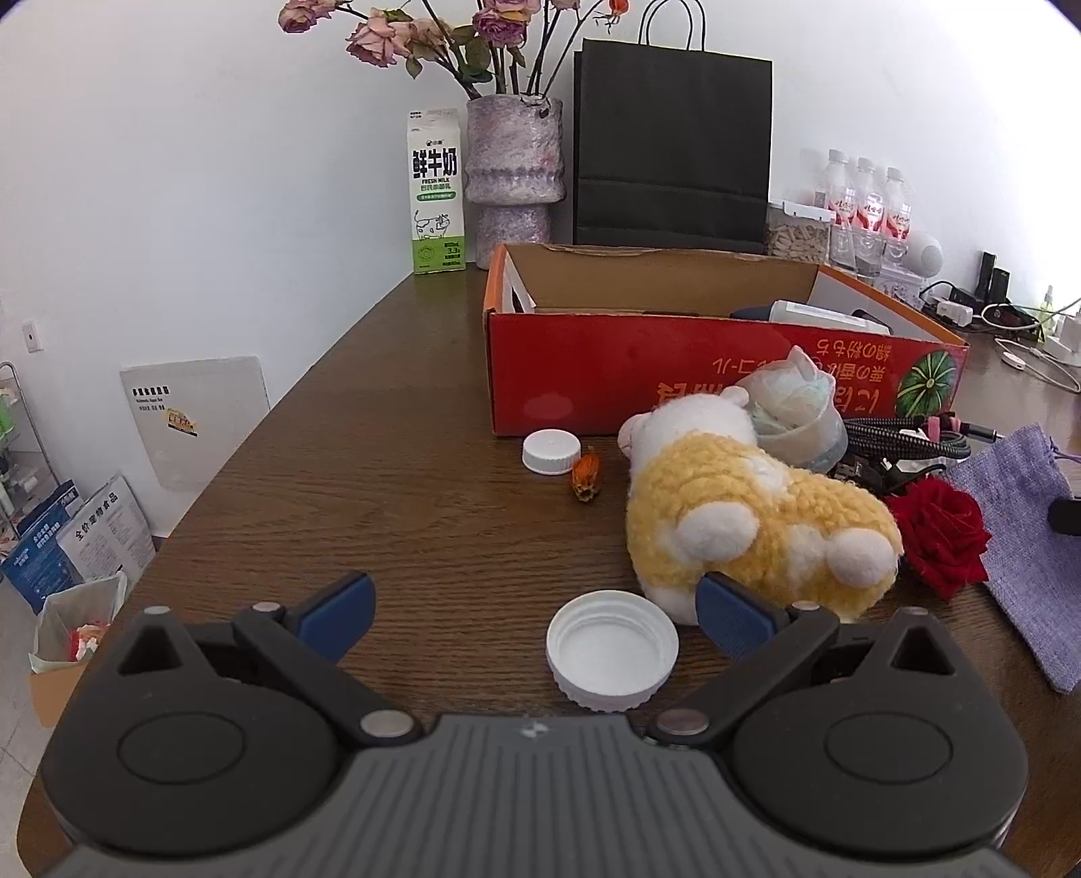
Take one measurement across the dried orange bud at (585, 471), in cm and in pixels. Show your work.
Physical span ≈ 2.5 cm
Edge pixels: (583, 502), (587, 450)
Span in pixels = √((587 - 583)² + (502 - 450)²) = 52 px
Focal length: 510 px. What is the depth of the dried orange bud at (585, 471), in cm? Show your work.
Depth = focal length · physical span / span in pixels = 510 · 2.5 / 52 = 24.5 cm
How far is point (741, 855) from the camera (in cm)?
3.5
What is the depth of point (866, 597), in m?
0.136
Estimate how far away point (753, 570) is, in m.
0.144
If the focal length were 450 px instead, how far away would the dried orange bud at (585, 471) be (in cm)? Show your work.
Depth = focal length · physical span / span in pixels = 450 · 2.5 / 52 = 21.6 cm
